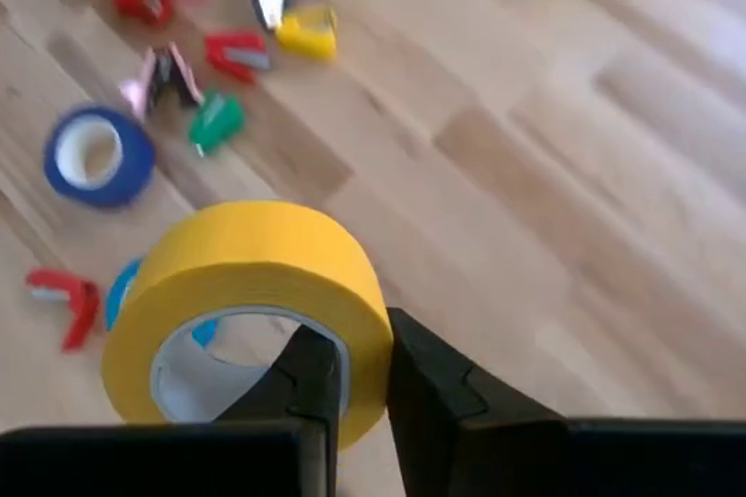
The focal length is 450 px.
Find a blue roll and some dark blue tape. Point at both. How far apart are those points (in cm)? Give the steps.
Blue roll: at (94, 126), depth ≈ 27.7 cm
Dark blue tape: at (115, 193), depth ≈ 27.3 cm
Difference in the image plane ≈ 4.6 cm
Depth difference = 27.7 - 27.3 = 0.4 cm
Distance = √(difference in the image plane² + depth difference²) = √(4.6² + 0.4²) = 4.6 cm
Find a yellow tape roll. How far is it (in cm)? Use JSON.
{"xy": [260, 256], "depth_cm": 7.7}
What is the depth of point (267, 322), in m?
0.27
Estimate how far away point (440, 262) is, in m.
0.26
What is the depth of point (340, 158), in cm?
27.8
